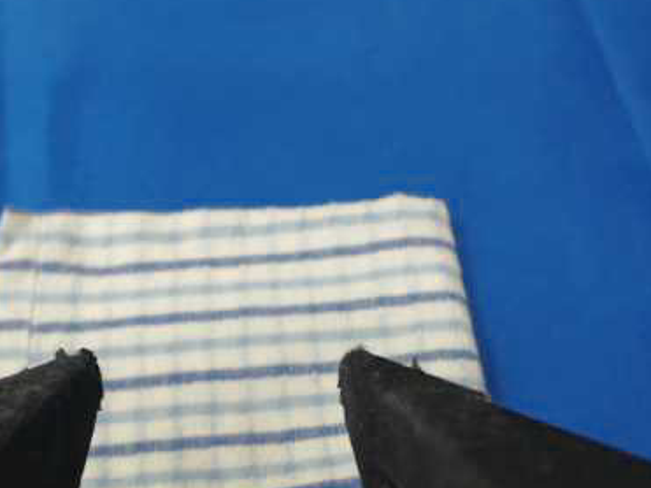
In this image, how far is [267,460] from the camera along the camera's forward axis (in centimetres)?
38.2

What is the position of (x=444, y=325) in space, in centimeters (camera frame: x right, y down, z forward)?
(4.3, 3.0, 41.8)

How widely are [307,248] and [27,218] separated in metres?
0.111

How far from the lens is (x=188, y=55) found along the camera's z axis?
521mm

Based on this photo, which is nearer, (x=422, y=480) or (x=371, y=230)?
(x=422, y=480)

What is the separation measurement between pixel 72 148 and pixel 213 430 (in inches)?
6.11

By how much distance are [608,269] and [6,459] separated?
0.363 meters

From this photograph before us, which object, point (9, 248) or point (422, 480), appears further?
point (9, 248)

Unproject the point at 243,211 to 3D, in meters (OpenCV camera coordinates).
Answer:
(-0.033, -0.013, 0.456)

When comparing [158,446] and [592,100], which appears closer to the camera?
[158,446]

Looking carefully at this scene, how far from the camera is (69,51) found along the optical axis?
520 millimetres

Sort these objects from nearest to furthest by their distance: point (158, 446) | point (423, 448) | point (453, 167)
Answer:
1. point (423, 448)
2. point (158, 446)
3. point (453, 167)

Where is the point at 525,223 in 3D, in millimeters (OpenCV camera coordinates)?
(79, -8, 462)

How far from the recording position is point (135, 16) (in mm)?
537

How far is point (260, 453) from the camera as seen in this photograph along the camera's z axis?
38.4 centimetres

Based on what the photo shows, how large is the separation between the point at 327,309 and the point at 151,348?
6.6 cm

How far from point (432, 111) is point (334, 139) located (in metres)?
0.046

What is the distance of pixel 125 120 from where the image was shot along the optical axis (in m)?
0.493

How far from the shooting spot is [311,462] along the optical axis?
38.1 cm

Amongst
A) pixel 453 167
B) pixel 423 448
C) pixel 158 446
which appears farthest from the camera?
pixel 453 167

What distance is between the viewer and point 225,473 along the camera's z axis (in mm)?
379

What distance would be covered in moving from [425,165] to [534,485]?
38.8 centimetres

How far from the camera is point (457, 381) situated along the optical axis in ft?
1.323
